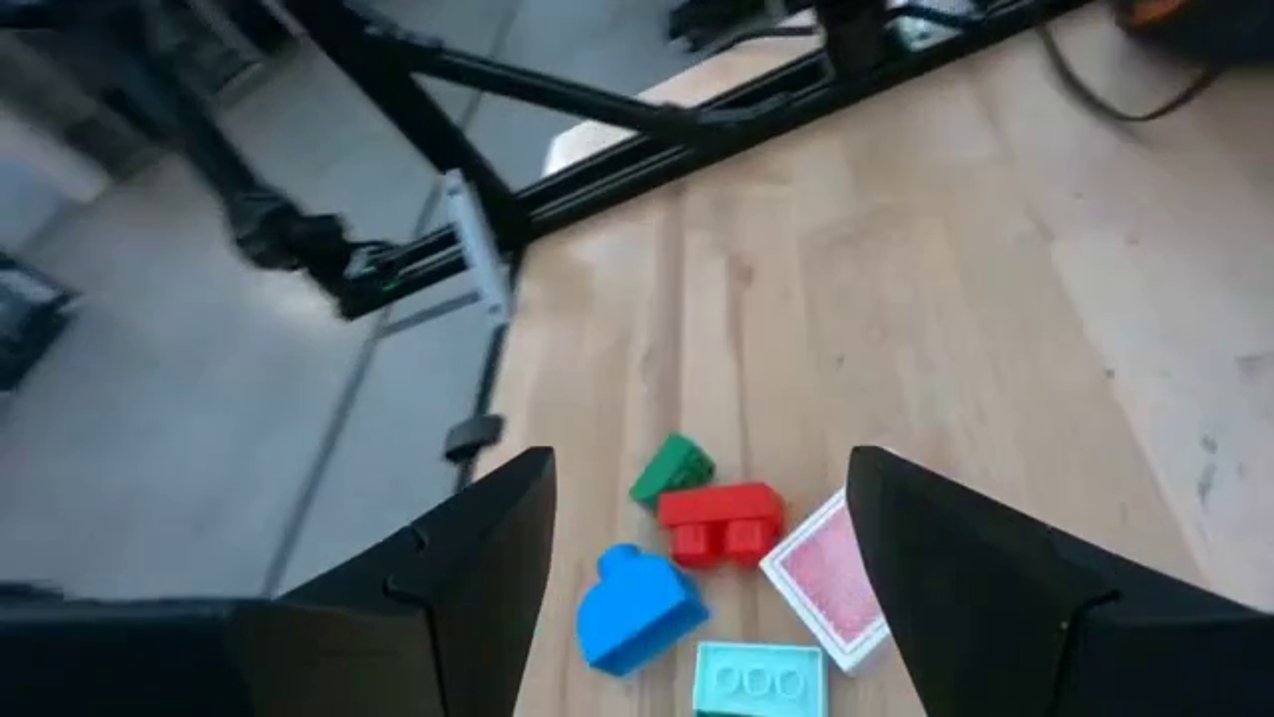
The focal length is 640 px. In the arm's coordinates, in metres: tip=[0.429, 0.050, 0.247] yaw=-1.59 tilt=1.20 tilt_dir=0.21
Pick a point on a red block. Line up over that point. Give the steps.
Red block: pixel (717, 522)
Going straight down, the gripper lands: below the picture
Offset right in the picture ≈ -0.081 m
Offset up in the picture ≈ 0.117 m
Picture right, in the arm's axes = (cos(yaw), sin(yaw)) = (cos(-1.59), sin(-1.59)) = (-0.019, -1.000)
Picture up, in the arm's axes = (-sin(yaw), cos(yaw)) = (1.000, -0.019)
Move = offset right × picture right + offset up × picture up = -0.081 × (-0.019, -1.000) + 0.117 × (1.000, -0.019) = (0.119, 0.079) m
Target = tip + move = (0.429, 0.050) + (0.119, 0.079) = (0.548, 0.129) m
Distance to move = √(0.119² + 0.079²) = 0.143 m
Already lined up (within 0.02 m)? 0.143 ≥ 0.02, so no
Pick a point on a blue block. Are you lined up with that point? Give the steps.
Blue block: pixel (637, 606)
Going straight down, the gripper lands: below the picture
Offset right in the picture ≈ -0.130 m
Offset up in the picture ≈ 0.082 m
Picture right, in the arm's axes = (cos(yaw), sin(yaw)) = (cos(-1.59), sin(-1.59)) = (-0.019, -1.000)
Picture up, in the arm's axes = (-sin(yaw), cos(yaw)) = (1.000, -0.019)
Move = offset right × picture right + offset up × picture up = -0.130 × (-0.019, -1.000) + 0.082 × (1.000, -0.019) = (0.084, 0.128) m
Target = tip + move = (0.429, 0.050) + (0.084, 0.128) = (0.513, 0.178) m
Distance to move = √(0.084² + 0.128²) = 0.153 m
Lined up (within 0.02 m)? 0.153 ≥ 0.02, so no
